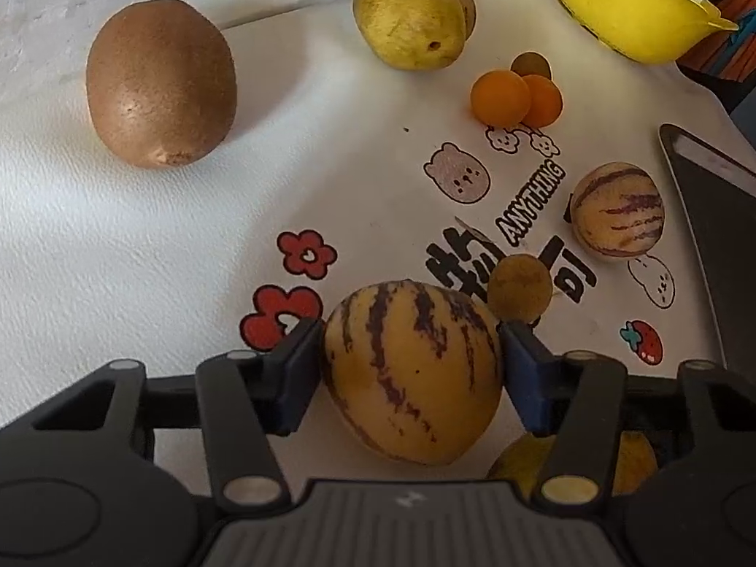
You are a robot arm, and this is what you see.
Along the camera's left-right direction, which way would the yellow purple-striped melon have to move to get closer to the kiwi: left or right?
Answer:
Left.
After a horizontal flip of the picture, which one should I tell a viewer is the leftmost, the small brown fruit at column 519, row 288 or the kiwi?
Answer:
The small brown fruit.
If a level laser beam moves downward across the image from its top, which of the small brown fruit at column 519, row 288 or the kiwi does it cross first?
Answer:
The kiwi.
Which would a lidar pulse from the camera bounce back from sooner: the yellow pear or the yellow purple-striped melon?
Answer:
The yellow purple-striped melon.
